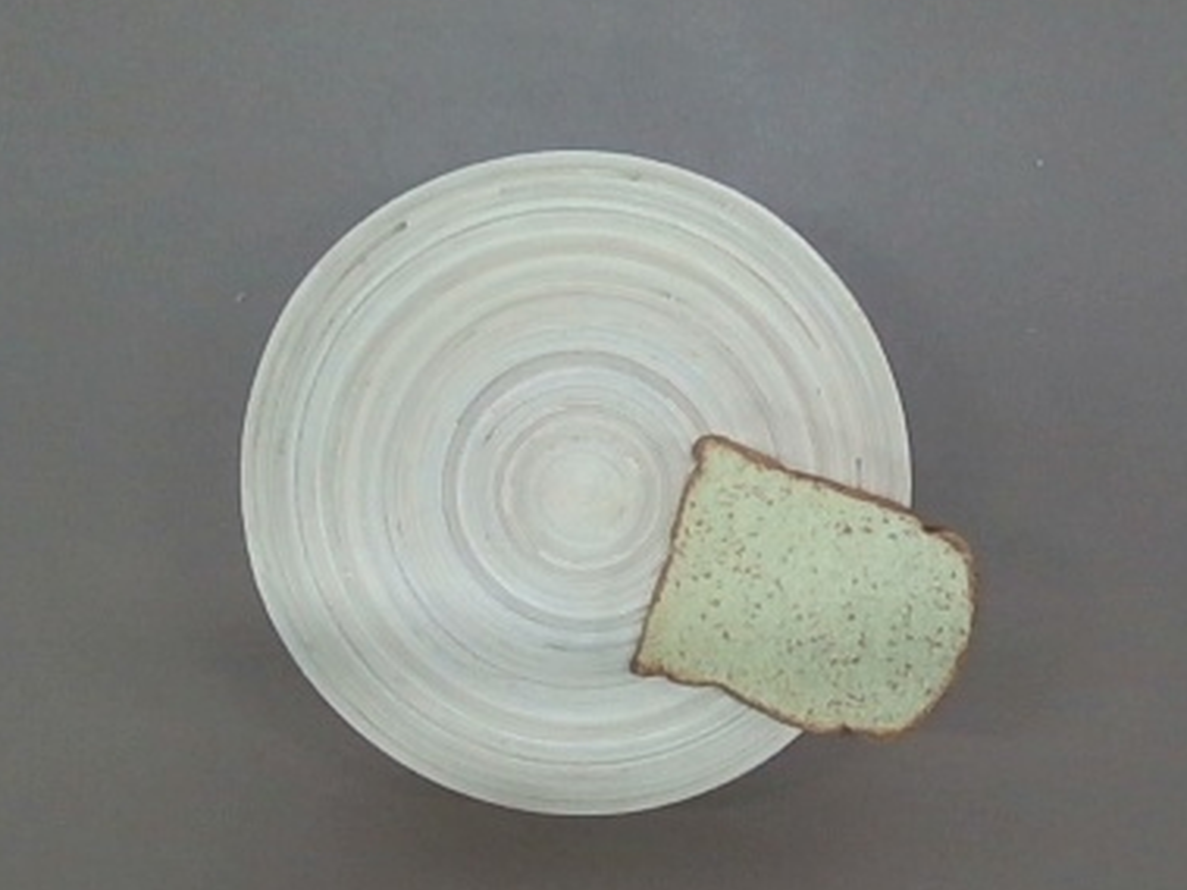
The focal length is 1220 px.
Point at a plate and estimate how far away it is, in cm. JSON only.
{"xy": [487, 446], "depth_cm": 57.2}
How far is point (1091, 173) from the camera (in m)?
0.561
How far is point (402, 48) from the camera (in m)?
0.543
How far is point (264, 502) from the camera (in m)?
0.548
